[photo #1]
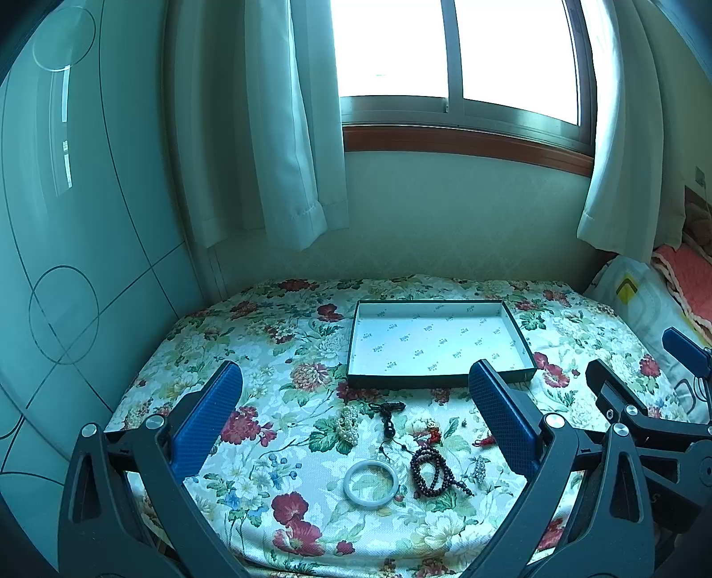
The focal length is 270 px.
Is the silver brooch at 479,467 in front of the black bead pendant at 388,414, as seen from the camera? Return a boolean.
True
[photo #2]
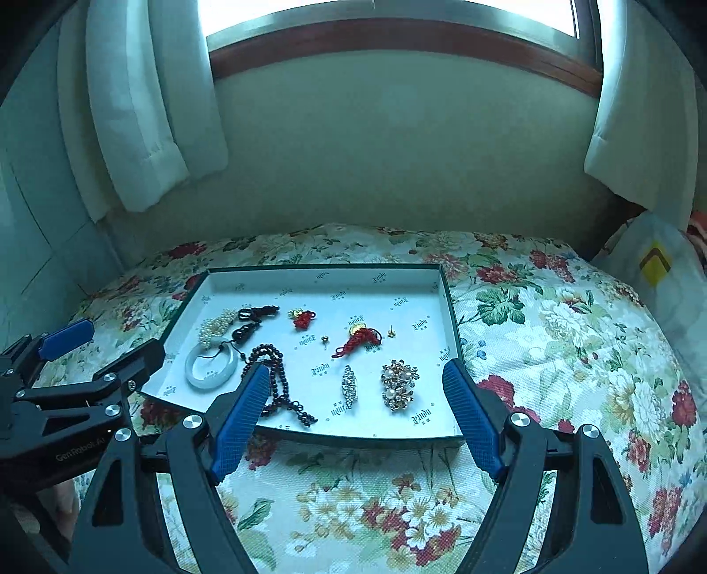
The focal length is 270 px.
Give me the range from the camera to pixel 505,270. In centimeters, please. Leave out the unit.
39.3
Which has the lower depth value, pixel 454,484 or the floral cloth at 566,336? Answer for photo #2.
pixel 454,484
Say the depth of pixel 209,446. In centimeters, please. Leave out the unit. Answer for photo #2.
6.8
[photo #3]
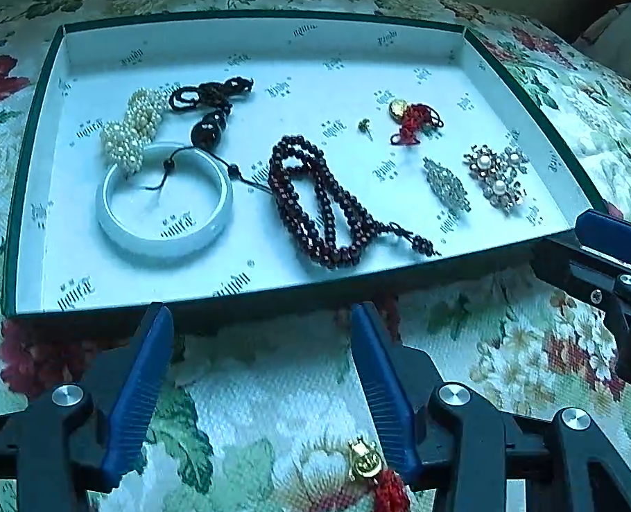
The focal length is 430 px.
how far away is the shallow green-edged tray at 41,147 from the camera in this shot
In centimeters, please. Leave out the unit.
18.6
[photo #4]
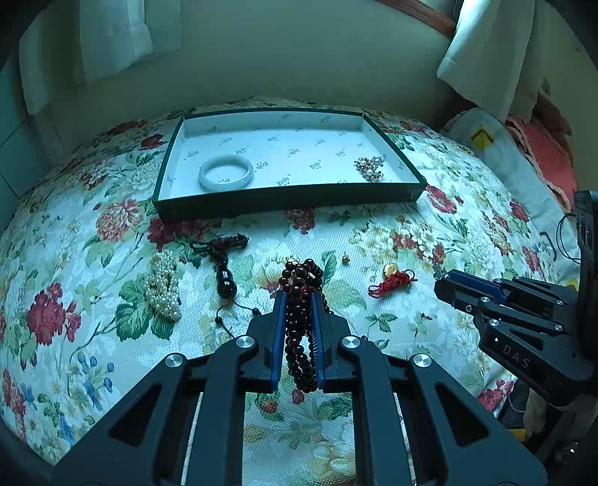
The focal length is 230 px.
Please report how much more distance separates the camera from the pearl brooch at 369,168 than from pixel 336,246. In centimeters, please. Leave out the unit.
7.1
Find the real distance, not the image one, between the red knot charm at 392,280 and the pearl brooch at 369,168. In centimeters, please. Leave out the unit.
17.4
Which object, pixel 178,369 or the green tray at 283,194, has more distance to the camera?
green tray at 283,194
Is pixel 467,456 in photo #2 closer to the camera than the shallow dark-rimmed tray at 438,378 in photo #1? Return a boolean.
True
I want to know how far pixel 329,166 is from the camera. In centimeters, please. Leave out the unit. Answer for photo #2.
49.2
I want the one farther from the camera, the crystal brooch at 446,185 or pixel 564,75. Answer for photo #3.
pixel 564,75
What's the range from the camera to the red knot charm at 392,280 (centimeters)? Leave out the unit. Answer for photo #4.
20.5
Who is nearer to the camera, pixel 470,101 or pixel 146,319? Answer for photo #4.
pixel 146,319
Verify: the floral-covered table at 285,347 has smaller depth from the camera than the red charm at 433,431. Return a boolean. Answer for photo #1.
False
